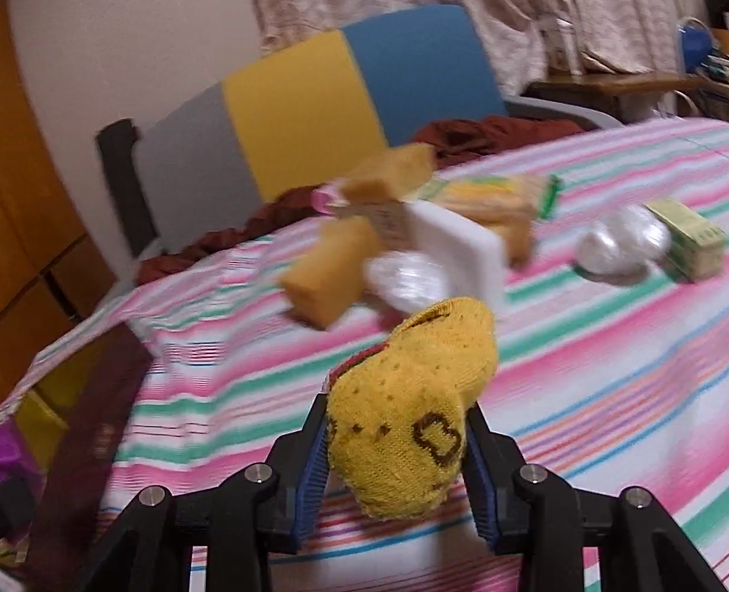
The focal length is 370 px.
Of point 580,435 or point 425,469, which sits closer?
point 425,469

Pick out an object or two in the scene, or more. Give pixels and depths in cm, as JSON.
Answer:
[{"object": "yellow knitted sock", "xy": [414, 415], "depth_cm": 9.0}, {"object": "white block", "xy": [456, 249], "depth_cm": 20.9}, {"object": "green carton", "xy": [690, 240], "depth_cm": 16.2}]

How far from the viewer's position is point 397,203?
30.0 cm

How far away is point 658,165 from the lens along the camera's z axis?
1.010 ft

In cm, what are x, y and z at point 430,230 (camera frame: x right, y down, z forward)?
(4.3, -4.4, 23.6)

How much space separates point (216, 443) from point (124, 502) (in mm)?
91

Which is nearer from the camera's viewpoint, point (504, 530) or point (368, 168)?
point (504, 530)

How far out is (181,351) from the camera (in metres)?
0.315

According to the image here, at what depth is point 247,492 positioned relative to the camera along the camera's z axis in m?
0.071

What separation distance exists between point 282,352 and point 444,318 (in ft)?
0.563

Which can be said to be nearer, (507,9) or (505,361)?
(505,361)

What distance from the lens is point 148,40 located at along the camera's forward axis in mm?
918

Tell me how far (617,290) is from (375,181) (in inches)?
7.86

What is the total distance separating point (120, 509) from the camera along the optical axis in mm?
179

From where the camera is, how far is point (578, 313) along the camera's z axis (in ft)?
0.635

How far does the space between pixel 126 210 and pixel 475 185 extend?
4.155 feet

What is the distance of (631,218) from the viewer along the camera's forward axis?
0.629 feet

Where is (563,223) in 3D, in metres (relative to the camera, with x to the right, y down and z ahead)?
(0.173, -0.065, 0.281)
